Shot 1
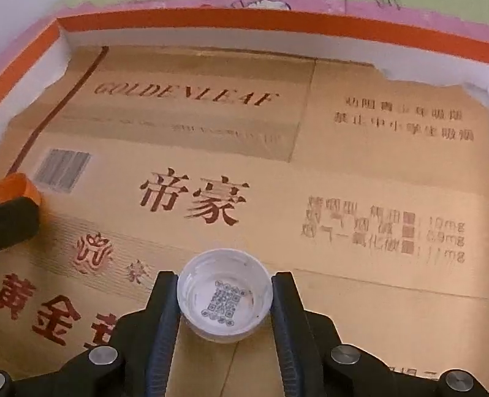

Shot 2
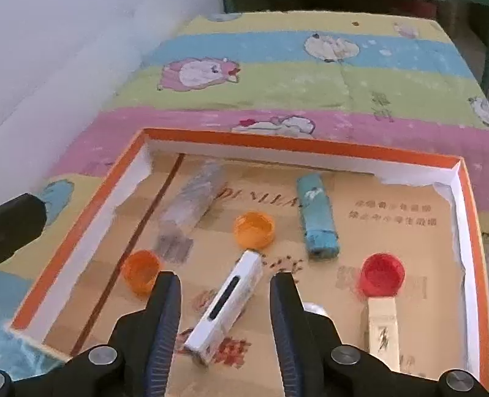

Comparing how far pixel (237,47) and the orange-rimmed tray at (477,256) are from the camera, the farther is pixel (237,47).
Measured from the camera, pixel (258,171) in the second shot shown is 34.2 cm away.
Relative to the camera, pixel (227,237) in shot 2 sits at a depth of 29.1 cm.
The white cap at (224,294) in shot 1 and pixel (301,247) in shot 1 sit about 3.7 cm from each other.
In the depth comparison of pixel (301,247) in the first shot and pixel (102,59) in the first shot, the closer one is pixel (301,247) in the first shot.
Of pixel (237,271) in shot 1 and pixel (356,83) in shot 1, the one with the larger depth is pixel (356,83) in shot 1.
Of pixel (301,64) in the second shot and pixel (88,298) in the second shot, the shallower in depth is pixel (88,298) in the second shot.
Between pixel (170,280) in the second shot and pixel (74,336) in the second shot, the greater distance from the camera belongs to pixel (74,336) in the second shot.
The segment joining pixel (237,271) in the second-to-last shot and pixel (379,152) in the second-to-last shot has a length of 9.0 cm.
